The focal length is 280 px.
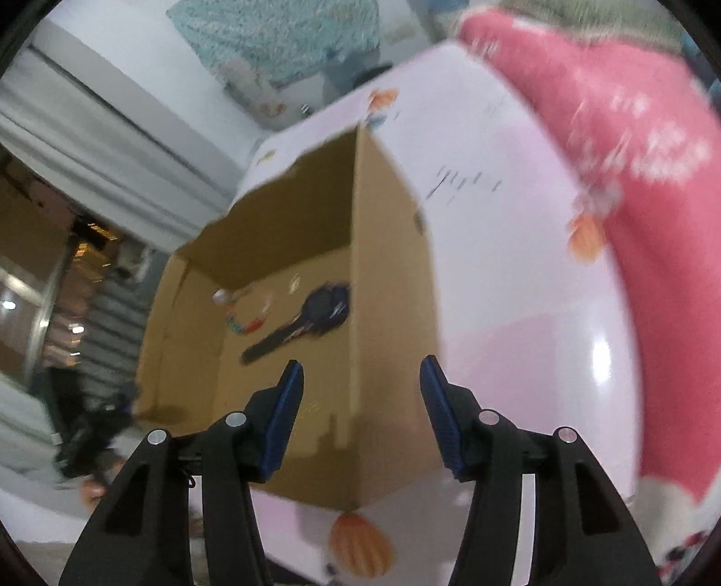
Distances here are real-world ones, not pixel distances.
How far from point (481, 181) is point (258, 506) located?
0.388m

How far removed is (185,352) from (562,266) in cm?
38.5

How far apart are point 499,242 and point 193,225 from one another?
1.539 meters

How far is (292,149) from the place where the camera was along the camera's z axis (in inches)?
20.17

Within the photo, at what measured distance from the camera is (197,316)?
0.324 meters

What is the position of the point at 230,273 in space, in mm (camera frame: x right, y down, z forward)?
(-170, -26, 340)

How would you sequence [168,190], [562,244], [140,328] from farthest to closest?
[140,328] → [168,190] → [562,244]

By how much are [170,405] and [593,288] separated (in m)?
0.408

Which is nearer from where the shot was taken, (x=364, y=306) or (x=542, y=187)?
(x=364, y=306)

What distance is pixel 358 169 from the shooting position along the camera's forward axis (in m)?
0.144

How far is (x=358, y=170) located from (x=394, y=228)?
0.042m

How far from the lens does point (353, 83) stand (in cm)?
142.4

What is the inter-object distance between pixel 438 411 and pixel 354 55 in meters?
1.927

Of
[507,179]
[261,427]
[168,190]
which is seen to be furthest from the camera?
[168,190]

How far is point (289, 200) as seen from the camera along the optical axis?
236 millimetres

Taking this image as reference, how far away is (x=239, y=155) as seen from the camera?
5.115 feet

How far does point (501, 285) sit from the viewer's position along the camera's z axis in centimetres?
17.9

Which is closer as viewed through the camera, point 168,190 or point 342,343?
point 342,343

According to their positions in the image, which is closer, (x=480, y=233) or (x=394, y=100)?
(x=480, y=233)

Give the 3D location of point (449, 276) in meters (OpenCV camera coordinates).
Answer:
(0.070, -0.013, 0.211)

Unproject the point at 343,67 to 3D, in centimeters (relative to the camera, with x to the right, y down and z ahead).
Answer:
(-10.3, -139.7, 132.2)

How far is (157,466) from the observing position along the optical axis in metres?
0.050

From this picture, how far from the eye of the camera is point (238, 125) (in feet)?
5.088
